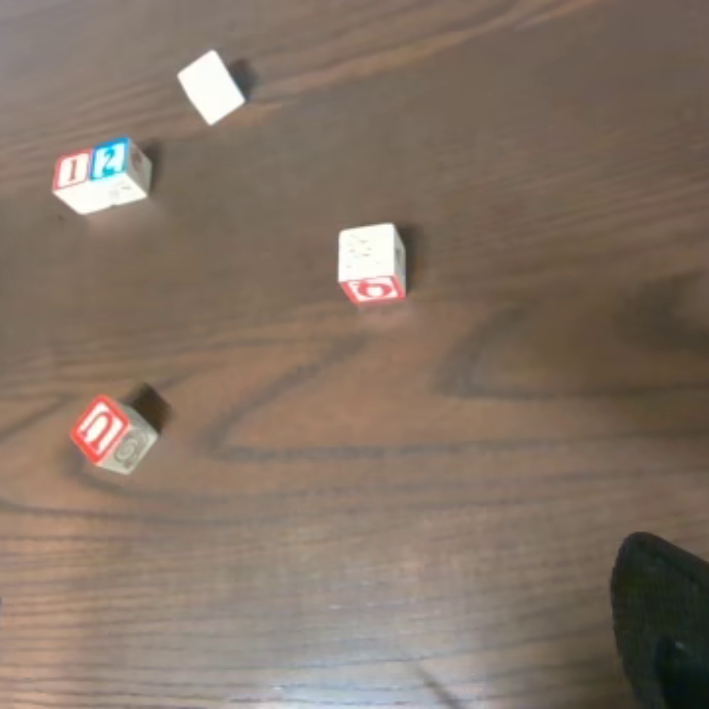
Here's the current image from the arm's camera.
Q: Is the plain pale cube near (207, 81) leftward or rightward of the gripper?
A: left
